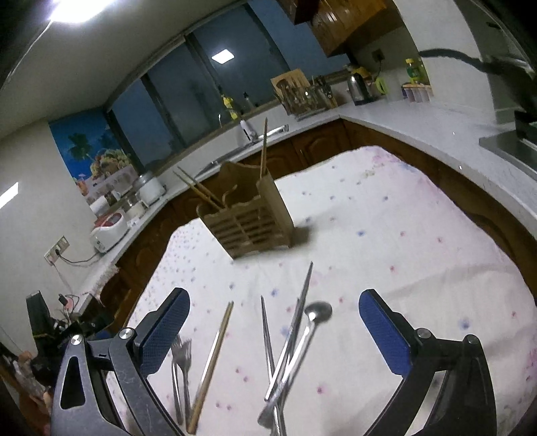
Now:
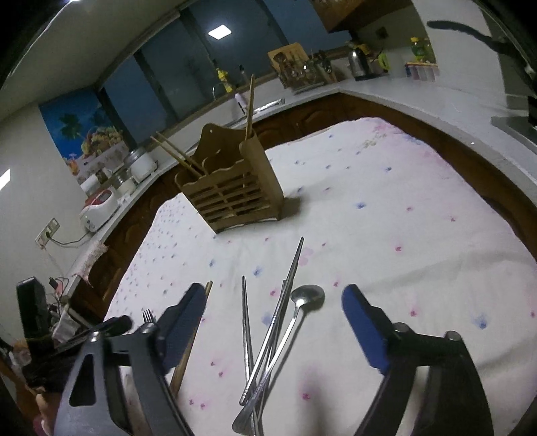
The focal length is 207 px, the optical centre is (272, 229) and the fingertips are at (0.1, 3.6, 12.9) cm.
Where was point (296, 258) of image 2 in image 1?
[307, 280]
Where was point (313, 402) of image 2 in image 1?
[326, 396]
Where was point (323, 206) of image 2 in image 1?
[329, 234]
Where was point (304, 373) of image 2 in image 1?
[318, 373]
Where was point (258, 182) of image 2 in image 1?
[273, 216]
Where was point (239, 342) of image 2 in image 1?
[261, 351]
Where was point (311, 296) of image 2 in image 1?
[321, 310]
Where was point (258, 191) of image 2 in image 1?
[272, 223]
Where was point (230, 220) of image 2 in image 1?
[246, 248]
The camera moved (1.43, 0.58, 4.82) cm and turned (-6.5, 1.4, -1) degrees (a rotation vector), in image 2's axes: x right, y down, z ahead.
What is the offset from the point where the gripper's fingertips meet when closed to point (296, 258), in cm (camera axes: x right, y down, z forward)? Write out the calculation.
Same point in image 1: (307, 280)
Lens distortion: small
With the camera's turn undone = (307, 280) rotated by (6.5, -1.4, 1) degrees = (300, 256)
Shift in x = 300 − 296 = 4 px, too small to triangulate
Depth by eye ≈ 26.3 cm
Right of the camera = (x − centre x) × depth / focal length = (296 − 272) × 26.3 / 207 = 3.0 cm
Down from the camera = (y − centre y) × depth / focal length = (258 − 229) × 26.3 / 207 = 3.7 cm
Offset = (right, down, depth) − fingertips = (3.0, 3.7, 26.3) − (0.1, 3.6, 12.9) = (2.9, 0.1, 13.4) cm
Would closing now pinch that exact spot? no
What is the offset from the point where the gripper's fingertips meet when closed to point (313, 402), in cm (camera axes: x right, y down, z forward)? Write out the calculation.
Same point in image 1: (326, 396)
Lens distortion: too large to triangulate
Depth by eye ≈ 12.9 cm
Right of the camera ≈ 3.6 cm
Down from the camera ≈ 14.9 cm
Offset = (right, down, depth) − fingertips = (3.6, 14.9, 12.9) − (0.1, 3.6, 12.9) = (3.5, 11.3, 0.0) cm
Would closing now pinch that exact spot? no
